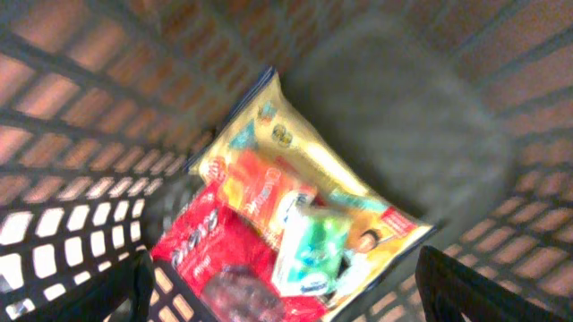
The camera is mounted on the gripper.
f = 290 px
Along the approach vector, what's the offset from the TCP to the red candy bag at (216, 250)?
In the pointing direction, the distance still to close between the jaws and the red candy bag at (216, 250) is 0.138 m.

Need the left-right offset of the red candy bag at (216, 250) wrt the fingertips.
Lining my fingers up with the red candy bag at (216, 250) takes a sideways move of 0.067 m left.

